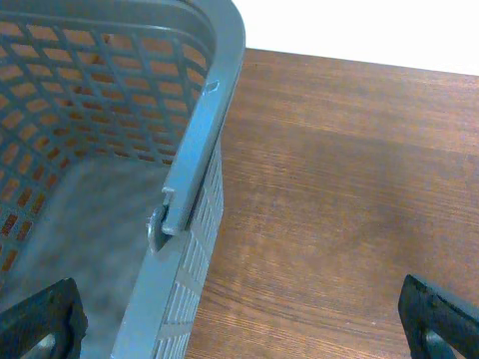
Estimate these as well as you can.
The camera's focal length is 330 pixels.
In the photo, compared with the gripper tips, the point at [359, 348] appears lower.
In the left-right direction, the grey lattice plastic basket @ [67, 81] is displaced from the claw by 18.4 cm left.
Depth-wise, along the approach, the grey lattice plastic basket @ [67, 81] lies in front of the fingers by 27.7 cm.
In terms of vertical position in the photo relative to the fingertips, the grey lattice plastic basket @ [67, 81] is further up.
